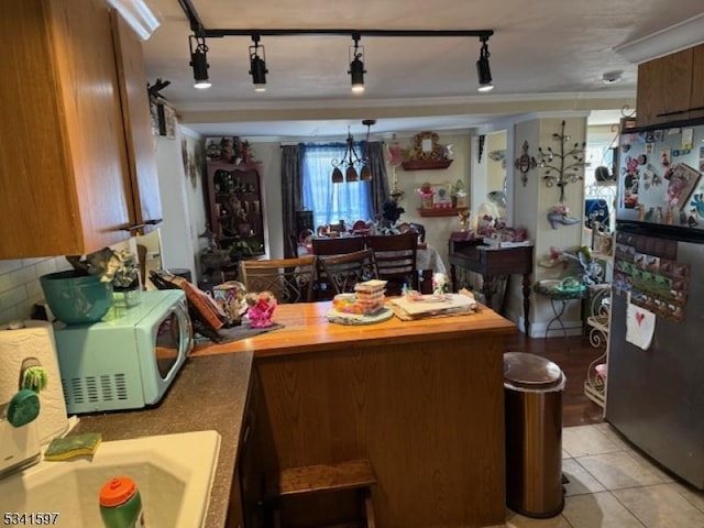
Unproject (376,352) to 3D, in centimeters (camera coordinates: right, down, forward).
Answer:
(10, 34, 185)

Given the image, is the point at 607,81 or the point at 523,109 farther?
the point at 523,109

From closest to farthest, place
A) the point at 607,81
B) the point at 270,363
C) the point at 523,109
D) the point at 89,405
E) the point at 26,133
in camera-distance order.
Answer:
the point at 26,133
the point at 89,405
the point at 270,363
the point at 607,81
the point at 523,109

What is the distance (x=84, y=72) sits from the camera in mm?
1090

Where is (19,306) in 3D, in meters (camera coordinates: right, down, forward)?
(-0.94, 0.12, 1.34)

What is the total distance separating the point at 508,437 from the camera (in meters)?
2.11

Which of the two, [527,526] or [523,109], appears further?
[523,109]

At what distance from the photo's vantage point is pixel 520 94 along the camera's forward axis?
4.08 metres

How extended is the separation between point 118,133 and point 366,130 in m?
4.65

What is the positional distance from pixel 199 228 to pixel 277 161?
173cm

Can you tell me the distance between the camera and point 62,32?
98 cm

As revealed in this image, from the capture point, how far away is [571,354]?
407cm

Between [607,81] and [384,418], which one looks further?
[607,81]

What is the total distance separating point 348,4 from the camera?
6.07 feet

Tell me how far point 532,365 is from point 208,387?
1.48 metres

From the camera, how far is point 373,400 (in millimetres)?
1879

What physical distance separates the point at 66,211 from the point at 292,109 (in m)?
3.17

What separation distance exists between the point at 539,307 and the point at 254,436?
3.47m

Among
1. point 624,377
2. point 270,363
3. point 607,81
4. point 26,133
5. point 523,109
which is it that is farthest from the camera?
point 523,109

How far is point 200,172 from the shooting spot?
5.18m

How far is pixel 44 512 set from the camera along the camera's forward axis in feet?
3.48

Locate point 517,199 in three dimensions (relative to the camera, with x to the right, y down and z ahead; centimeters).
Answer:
(162, -63, 468)

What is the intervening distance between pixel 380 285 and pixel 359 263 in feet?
3.09
